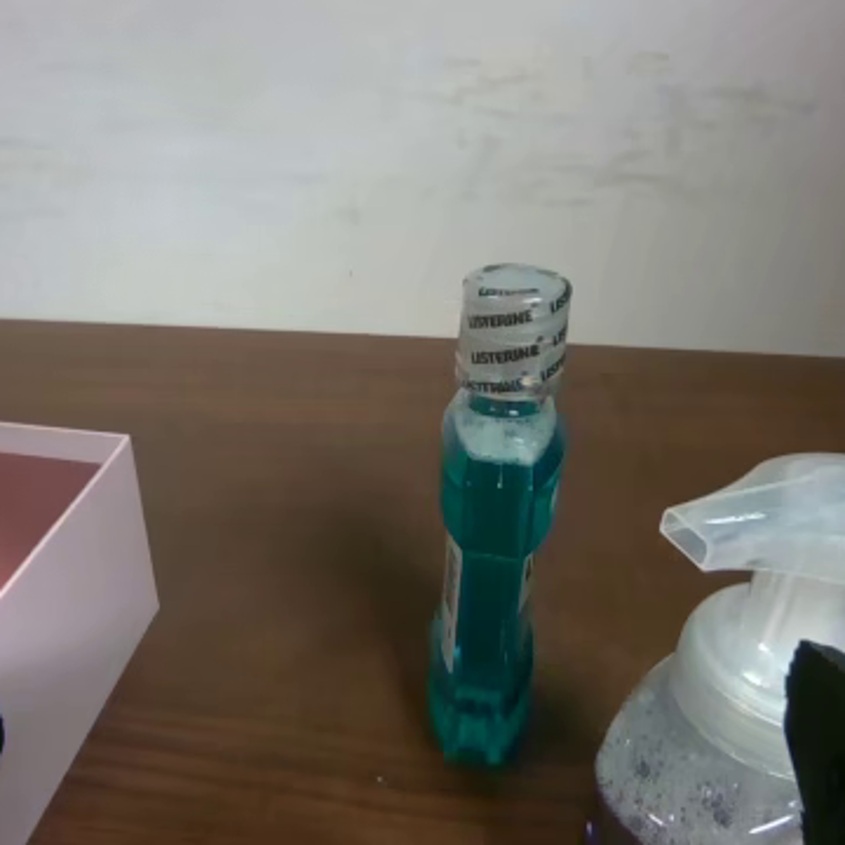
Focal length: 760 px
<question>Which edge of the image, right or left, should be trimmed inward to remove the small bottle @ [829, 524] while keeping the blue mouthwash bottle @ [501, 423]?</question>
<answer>right</answer>
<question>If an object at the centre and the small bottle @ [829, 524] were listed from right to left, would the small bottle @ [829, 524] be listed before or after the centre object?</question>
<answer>before</answer>
